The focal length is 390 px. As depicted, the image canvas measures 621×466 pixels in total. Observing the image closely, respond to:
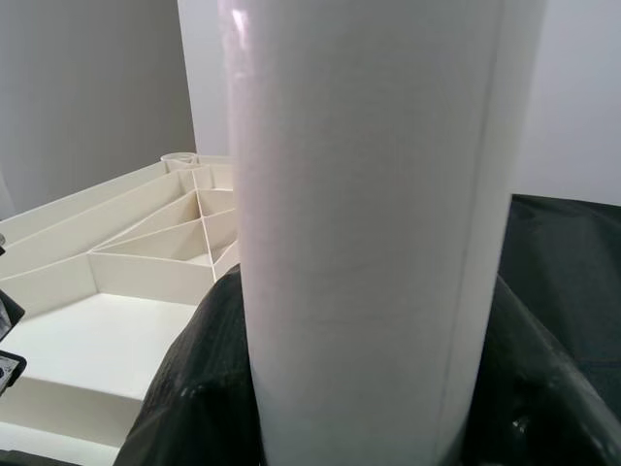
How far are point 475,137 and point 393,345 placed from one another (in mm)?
29

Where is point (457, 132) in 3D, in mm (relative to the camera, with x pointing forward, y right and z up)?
(49, 18, 12)

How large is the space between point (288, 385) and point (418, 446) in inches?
0.83

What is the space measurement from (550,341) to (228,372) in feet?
0.16

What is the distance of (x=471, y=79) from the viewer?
47mm

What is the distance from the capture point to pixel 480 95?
0.158 ft

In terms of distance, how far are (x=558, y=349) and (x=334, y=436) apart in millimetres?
36

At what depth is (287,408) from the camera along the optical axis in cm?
5.6

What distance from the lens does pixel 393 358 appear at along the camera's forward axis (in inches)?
2.06

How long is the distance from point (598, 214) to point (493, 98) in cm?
58.2

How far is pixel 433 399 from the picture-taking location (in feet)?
0.18

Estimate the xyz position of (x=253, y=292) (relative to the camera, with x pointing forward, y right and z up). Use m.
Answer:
(0.056, -0.008, -0.009)

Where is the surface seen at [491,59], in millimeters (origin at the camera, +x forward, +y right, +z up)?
(47, 22, 20)

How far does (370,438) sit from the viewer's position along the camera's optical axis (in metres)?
0.06

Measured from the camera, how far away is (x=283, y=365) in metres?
0.05

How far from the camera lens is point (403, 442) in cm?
5.6

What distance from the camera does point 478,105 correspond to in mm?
48
